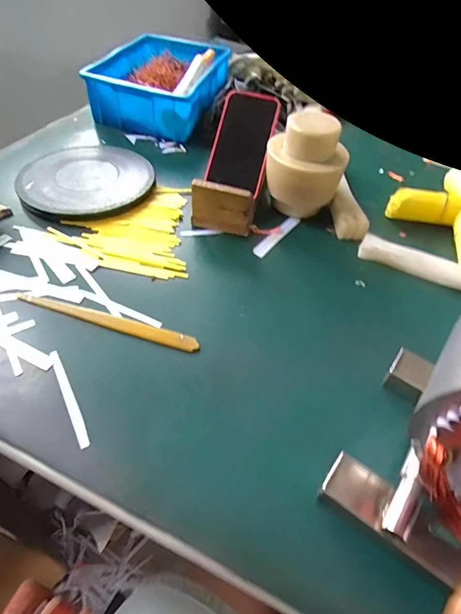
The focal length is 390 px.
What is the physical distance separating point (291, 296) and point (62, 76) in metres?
1.08

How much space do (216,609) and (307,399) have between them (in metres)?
0.25

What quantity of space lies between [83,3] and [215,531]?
1369mm

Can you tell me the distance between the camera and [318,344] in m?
0.45

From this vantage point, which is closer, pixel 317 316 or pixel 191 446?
pixel 191 446

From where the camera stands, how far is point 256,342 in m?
0.44

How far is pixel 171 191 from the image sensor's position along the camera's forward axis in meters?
0.60

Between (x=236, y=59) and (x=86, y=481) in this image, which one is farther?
(x=236, y=59)

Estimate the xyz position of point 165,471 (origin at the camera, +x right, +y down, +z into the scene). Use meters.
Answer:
(-0.057, 0.143, 0.336)

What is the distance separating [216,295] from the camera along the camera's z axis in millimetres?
467

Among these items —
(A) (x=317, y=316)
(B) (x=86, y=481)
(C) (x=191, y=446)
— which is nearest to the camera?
(B) (x=86, y=481)

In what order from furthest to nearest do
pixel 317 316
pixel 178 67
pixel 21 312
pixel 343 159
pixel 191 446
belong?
1. pixel 178 67
2. pixel 343 159
3. pixel 317 316
4. pixel 21 312
5. pixel 191 446

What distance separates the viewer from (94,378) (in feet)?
1.26

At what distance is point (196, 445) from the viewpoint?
35.8 cm

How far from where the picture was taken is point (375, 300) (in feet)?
1.59

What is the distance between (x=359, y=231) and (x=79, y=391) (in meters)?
0.41

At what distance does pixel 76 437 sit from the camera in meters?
0.34

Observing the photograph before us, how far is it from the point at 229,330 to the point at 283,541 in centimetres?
21.1

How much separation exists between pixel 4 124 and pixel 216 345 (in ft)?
2.95

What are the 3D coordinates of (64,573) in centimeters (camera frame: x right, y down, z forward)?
(-36.1, 58.0, 84.4)

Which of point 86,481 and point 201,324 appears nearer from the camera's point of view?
point 86,481

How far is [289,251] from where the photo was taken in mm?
530

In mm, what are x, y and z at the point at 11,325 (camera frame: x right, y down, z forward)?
(-232, 20, 412)
